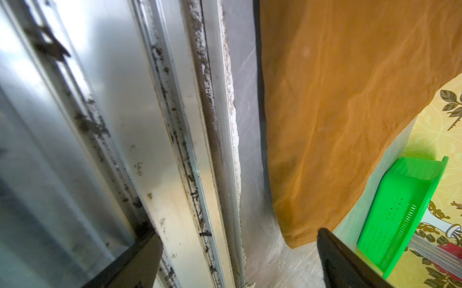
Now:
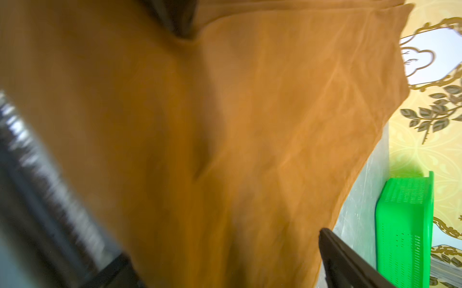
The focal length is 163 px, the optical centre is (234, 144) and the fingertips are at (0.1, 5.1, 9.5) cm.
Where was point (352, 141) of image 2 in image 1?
[409, 97]
